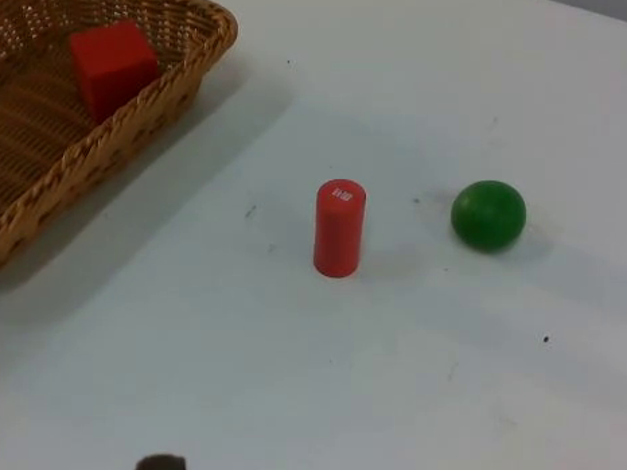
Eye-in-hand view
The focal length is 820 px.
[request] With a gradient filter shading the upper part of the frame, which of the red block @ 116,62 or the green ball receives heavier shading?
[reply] The red block.
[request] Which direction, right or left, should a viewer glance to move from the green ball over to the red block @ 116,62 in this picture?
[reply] Left.
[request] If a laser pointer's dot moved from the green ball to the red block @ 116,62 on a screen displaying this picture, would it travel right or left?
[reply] Left.
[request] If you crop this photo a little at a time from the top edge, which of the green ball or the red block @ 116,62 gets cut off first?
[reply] The red block.
